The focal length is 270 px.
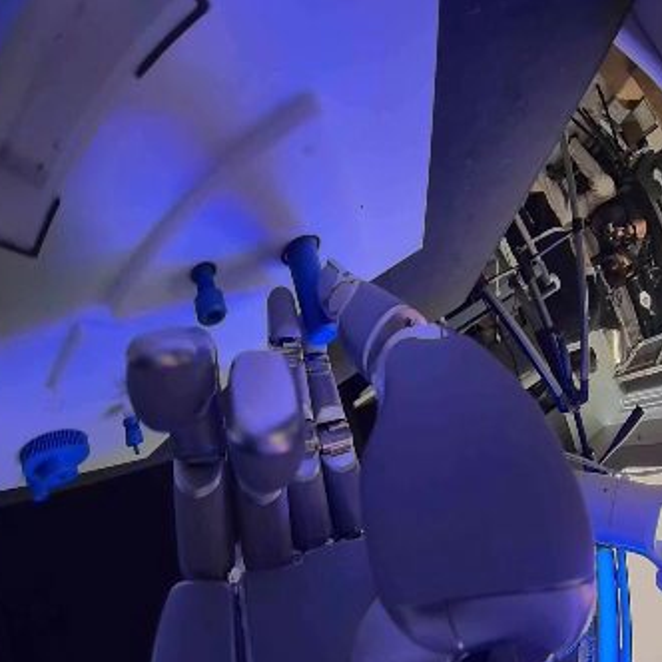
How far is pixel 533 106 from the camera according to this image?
0.121 metres

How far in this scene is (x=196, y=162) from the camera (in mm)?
78

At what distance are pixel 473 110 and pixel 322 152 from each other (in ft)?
0.287

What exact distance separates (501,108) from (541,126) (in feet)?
0.196

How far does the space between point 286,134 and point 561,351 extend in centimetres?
68.8

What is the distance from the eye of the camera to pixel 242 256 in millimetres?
124

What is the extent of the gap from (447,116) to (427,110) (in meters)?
0.019

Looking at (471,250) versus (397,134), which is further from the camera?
(471,250)

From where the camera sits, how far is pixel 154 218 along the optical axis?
0.279 feet

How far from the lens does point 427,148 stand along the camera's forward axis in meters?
0.126

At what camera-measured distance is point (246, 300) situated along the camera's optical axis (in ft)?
0.509

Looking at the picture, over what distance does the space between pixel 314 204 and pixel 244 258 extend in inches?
1.51

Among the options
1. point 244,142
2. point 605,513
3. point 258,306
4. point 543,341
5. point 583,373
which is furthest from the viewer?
point 543,341

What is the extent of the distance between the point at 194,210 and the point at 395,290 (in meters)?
0.235

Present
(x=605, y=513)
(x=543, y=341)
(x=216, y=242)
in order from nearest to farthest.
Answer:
(x=216, y=242), (x=605, y=513), (x=543, y=341)

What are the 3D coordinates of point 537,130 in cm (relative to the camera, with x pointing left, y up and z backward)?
(-14.3, 12.7, -14.2)

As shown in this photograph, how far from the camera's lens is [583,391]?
17.92 inches

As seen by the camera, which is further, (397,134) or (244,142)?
(397,134)

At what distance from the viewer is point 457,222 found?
0.737ft

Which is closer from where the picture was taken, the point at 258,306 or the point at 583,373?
the point at 258,306

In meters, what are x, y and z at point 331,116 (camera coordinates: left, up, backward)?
(0.002, 0.064, -0.090)

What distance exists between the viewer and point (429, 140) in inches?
4.77

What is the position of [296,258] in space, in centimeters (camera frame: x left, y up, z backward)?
(1.7, 2.8, -13.0)
